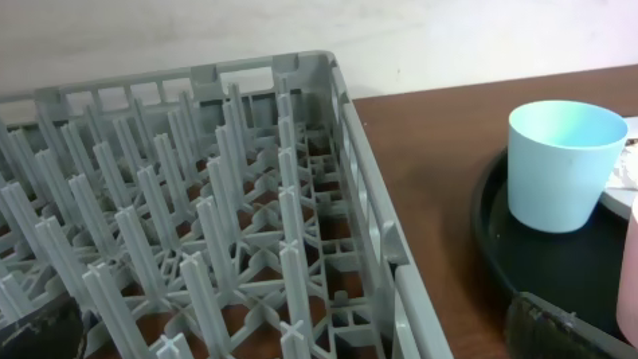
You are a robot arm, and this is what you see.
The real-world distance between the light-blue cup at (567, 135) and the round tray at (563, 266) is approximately 104 mm.
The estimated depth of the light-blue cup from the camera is 342 mm.
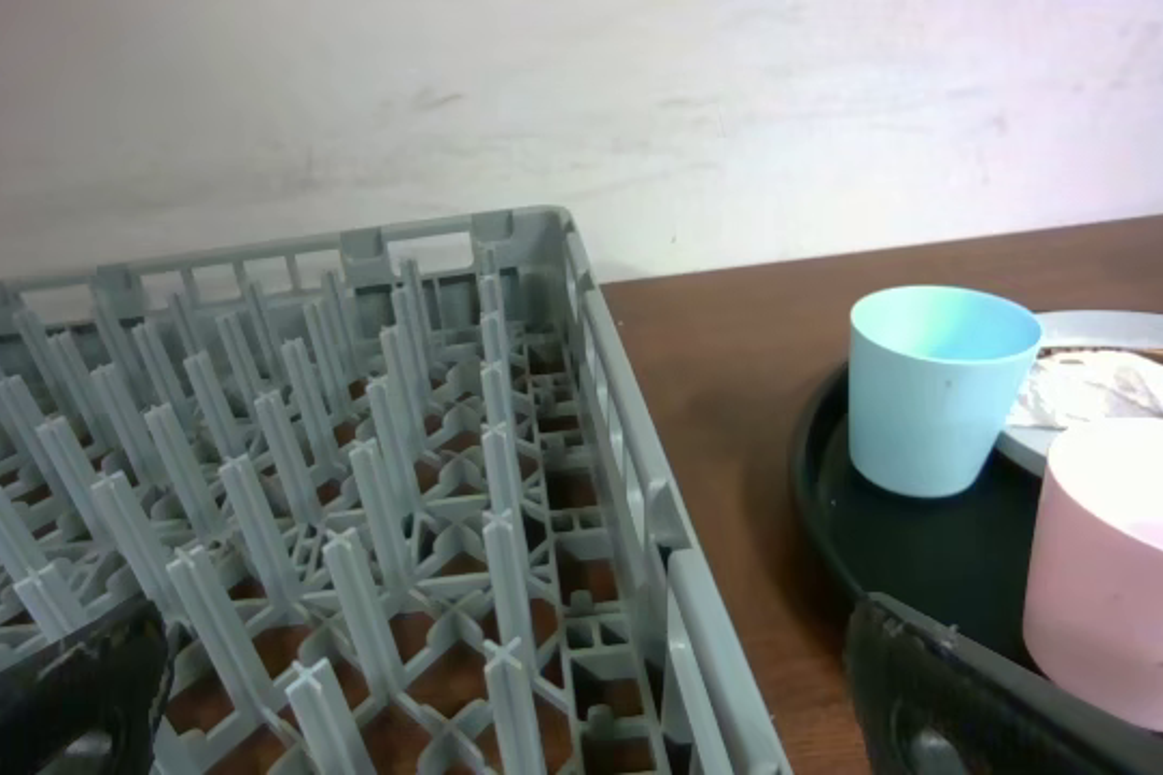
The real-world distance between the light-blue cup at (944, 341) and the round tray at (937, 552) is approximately 104 mm.
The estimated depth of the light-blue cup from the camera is 343 mm.
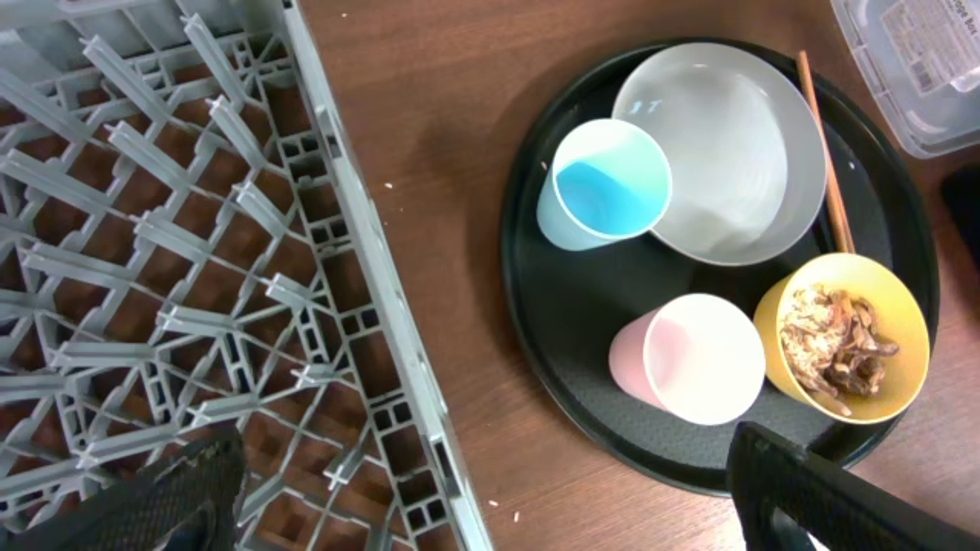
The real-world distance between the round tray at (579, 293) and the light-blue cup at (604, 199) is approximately 72 mm.
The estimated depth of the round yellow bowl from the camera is 375 mm.
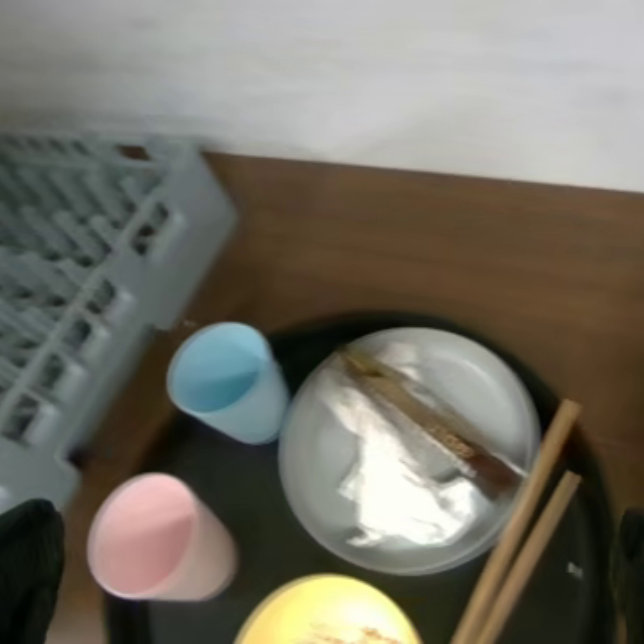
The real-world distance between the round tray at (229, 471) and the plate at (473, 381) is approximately 207 mm.
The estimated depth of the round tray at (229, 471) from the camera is 472 mm.
